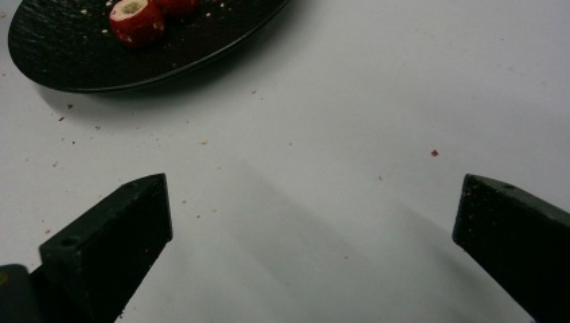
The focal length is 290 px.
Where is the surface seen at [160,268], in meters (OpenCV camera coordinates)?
(-0.051, 0.044, 0.120)

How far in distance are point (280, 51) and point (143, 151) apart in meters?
0.10

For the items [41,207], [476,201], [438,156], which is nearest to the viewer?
[476,201]

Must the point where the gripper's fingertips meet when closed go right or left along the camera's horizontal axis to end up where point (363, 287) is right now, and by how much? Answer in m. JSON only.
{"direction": "right", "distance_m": 0.020}

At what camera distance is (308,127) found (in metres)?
0.14

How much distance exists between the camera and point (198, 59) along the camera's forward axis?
147 mm

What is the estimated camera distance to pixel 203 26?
0.598 feet

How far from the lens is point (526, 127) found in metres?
0.12

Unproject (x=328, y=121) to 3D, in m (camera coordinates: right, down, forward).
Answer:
(0.022, -0.019, 0.144)

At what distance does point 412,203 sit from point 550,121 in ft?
0.24

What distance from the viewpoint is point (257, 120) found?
0.497ft

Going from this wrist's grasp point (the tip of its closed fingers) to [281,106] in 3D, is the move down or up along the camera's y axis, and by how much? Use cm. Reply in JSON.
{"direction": "up", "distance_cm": 3.5}

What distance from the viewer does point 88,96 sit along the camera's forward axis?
18.3cm

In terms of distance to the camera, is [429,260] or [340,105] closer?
[429,260]

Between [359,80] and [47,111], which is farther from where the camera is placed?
[47,111]

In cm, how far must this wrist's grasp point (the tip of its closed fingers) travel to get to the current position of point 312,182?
1.7

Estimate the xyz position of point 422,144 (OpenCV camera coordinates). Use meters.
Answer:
(0.061, -0.007, 0.129)

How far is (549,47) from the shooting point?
0.475 ft

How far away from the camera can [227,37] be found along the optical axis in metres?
0.16

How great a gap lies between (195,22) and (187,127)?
0.254 feet

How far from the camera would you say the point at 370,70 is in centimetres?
15.6

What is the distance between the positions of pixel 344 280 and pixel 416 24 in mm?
148

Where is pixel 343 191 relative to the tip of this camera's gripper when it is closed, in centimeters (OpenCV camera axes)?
(1.6, 0.6, 1.2)

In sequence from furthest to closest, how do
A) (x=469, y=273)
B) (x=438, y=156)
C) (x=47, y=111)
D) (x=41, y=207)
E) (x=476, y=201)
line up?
(x=47, y=111)
(x=41, y=207)
(x=438, y=156)
(x=469, y=273)
(x=476, y=201)

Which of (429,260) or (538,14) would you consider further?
(538,14)

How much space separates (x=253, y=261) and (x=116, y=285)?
59 mm
